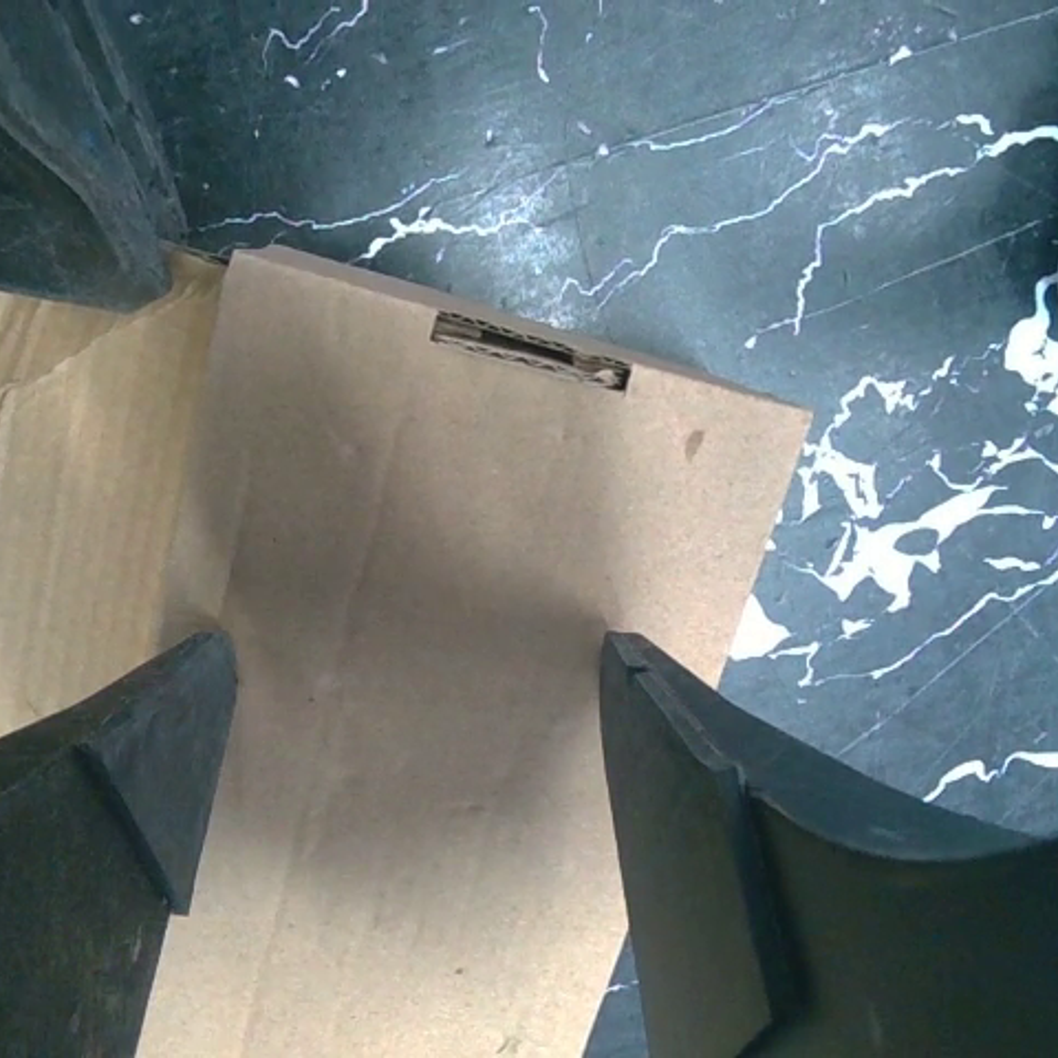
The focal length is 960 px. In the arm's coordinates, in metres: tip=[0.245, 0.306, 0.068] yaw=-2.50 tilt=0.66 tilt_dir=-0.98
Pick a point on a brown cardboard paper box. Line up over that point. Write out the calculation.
Brown cardboard paper box: at (433, 494)
Going straight down, the gripper lands at: (407, 649)
Error right in the image ≈ 0.004 m
Error up in the image ≈ 0.024 m
Image right, in the arm's axes = (cos(yaw), sin(yaw)) = (cos(-2.50), sin(-2.50)) = (-0.801, -0.598)
Image up, in the arm's axes = (-sin(yaw), cos(yaw)) = (0.598, -0.801)
Move = error right × image right + error up × image up = 0.004 × (-0.801, -0.598) + 0.024 × (0.598, -0.801) = (0.011, -0.022) m
Goal = tip + move = (0.245, 0.306) + (0.011, -0.022) = (0.256, 0.284) m
Distance to move = √(0.011² + (-0.022)²) = 0.025 m
Lined up before moving (within 0.02 m)? 0.025 ≥ 0.02, so no
